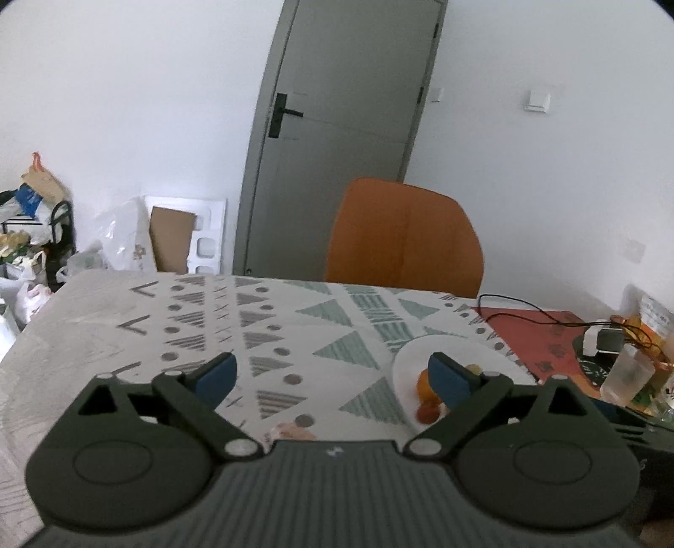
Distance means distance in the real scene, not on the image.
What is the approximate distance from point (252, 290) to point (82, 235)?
5.214ft

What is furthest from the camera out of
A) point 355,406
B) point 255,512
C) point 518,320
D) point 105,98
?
point 105,98

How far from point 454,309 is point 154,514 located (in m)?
0.565

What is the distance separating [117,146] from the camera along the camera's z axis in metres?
1.204

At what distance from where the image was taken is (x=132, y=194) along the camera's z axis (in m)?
1.347

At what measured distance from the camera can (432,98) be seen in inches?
56.94

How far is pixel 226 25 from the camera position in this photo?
1.077 metres

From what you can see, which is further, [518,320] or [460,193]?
[460,193]

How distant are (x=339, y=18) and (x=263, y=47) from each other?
42.6cm

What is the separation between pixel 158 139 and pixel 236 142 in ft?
1.353

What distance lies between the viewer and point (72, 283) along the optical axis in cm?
34.2

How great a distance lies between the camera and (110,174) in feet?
4.119

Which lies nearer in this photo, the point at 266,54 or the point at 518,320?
the point at 518,320

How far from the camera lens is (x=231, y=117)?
133.0 centimetres

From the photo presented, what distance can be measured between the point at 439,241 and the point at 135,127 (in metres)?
1.487

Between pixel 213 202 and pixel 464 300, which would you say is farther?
pixel 213 202

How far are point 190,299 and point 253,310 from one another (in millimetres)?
88

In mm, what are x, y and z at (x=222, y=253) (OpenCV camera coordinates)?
(-610, -155, 1639)

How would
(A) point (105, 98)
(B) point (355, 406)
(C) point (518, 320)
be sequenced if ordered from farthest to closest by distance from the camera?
(A) point (105, 98)
(C) point (518, 320)
(B) point (355, 406)

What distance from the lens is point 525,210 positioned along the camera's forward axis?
945 mm

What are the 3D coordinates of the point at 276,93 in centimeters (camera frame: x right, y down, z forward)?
(-28.5, -92.1, 132.3)

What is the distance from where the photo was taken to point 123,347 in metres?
0.280

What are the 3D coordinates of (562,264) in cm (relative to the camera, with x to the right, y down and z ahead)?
(71.7, -5.5, 79.7)
